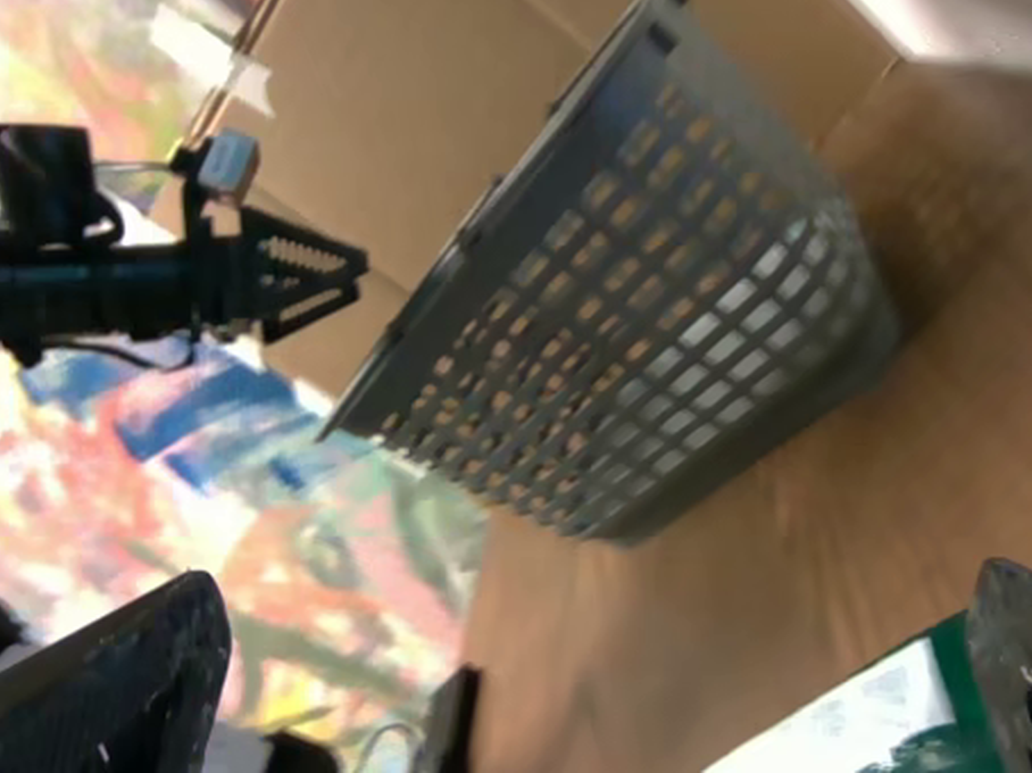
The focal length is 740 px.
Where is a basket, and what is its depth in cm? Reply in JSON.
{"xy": [644, 319], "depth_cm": 48.7}
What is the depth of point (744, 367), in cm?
50.6
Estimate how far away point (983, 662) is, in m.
0.092
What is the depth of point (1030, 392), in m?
0.390
